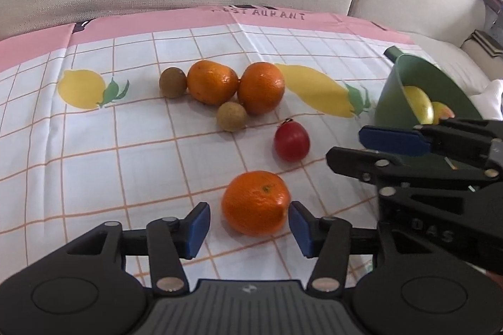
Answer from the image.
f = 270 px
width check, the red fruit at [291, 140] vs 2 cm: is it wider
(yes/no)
Yes
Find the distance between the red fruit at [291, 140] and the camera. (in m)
It's about 0.217 m away.
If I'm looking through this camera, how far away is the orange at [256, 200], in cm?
It's roughly 16.4 cm from the lens.
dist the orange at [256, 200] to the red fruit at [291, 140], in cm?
Just about 7.2 cm.
